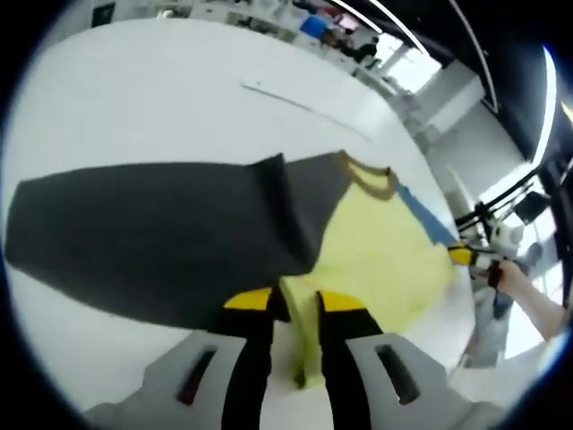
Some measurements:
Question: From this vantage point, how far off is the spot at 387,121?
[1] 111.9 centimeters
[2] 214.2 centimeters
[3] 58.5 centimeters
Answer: [3] 58.5 centimeters

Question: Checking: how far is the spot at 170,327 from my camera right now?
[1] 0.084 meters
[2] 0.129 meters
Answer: [1] 0.084 meters

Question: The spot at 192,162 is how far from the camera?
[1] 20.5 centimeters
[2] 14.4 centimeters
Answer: [2] 14.4 centimeters

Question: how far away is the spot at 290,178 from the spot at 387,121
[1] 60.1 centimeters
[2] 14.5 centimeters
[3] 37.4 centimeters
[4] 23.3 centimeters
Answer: [1] 60.1 centimeters

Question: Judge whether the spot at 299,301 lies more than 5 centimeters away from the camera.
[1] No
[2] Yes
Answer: [2] Yes

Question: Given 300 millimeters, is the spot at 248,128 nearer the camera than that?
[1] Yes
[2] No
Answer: [1] Yes

